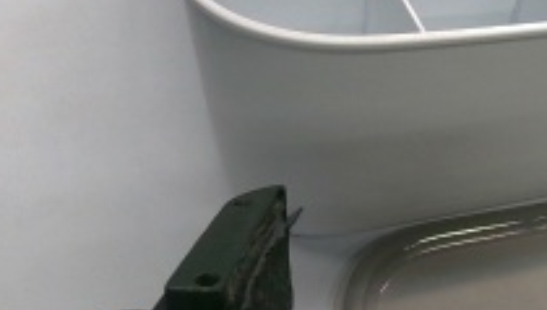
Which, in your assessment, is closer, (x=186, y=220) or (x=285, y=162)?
(x=285, y=162)

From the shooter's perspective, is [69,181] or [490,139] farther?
[69,181]

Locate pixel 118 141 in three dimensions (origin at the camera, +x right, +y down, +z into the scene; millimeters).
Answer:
(-52, -4, 205)

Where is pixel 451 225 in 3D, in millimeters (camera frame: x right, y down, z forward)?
(57, 22, 172)

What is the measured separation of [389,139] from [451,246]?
0.170 ft

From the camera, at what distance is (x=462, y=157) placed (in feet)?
0.490

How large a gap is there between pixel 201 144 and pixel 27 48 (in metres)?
0.089

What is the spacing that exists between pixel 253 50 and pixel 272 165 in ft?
0.123

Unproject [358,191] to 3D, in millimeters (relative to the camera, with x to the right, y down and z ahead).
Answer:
(24, 10, 154)

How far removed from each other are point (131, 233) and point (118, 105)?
0.194ft

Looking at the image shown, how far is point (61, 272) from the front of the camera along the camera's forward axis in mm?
169

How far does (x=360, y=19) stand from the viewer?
0.651ft

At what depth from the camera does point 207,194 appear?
188 mm

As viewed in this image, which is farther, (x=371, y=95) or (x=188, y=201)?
(x=188, y=201)

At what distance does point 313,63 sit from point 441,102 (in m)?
0.034

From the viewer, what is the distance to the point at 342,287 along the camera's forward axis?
160 millimetres

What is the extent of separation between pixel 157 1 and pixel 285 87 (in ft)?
0.522

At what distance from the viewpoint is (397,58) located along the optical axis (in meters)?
0.118

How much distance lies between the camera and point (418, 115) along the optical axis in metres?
0.133

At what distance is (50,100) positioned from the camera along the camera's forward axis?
8.70 inches

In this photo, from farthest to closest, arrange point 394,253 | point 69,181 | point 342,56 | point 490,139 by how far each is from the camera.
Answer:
point 69,181
point 394,253
point 490,139
point 342,56

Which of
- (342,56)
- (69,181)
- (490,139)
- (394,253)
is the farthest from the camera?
(69,181)

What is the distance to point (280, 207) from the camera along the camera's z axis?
0.313ft
